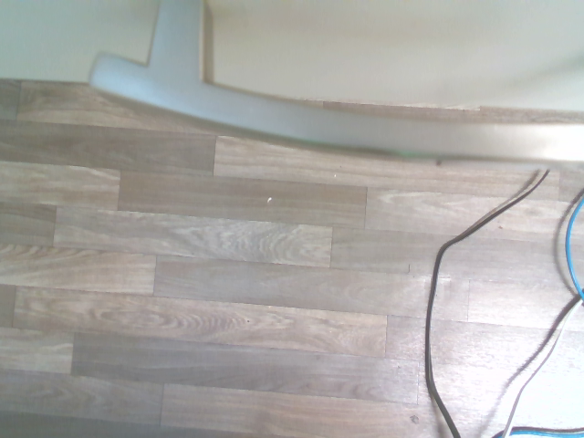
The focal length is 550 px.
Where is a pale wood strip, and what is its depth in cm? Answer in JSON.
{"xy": [41, 309], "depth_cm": 89.7}
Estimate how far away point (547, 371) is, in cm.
86.2
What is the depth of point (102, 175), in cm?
89.9
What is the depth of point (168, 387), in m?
0.88
